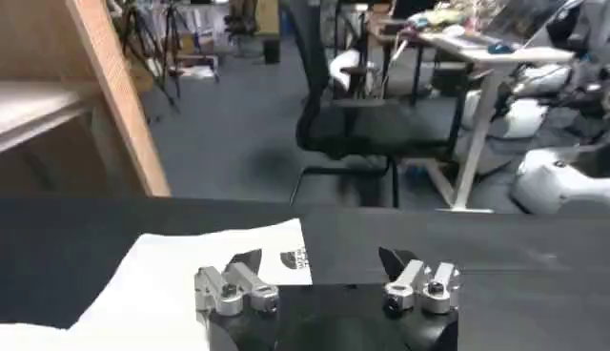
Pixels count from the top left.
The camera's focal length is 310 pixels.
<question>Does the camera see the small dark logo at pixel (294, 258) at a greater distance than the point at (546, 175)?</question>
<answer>No.</answer>
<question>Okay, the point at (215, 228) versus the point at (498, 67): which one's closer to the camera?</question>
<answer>The point at (215, 228).</answer>
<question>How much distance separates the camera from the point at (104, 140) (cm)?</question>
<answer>105.0 centimeters.</answer>
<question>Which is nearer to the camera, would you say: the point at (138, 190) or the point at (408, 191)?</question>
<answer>The point at (138, 190).</answer>
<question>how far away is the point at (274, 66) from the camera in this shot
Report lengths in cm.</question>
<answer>494.9 centimeters.</answer>
